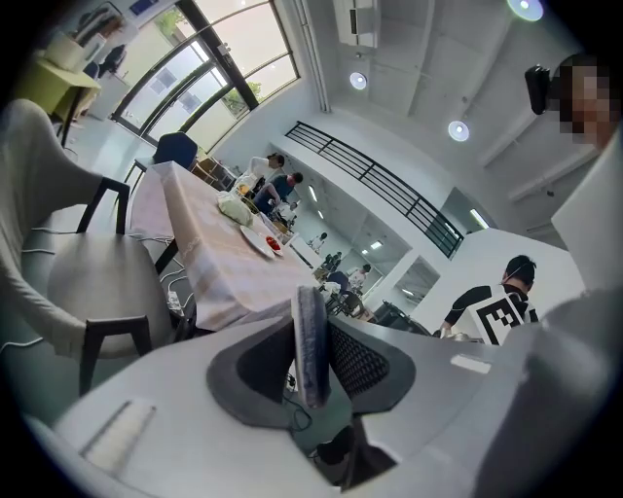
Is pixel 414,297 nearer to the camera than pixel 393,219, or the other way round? Looks like pixel 393,219.
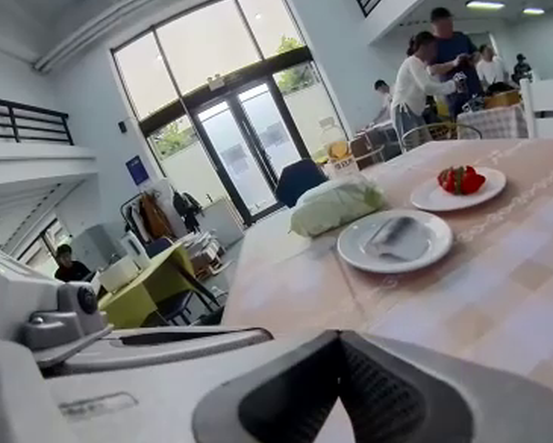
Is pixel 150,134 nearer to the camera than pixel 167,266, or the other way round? Looks like pixel 167,266.
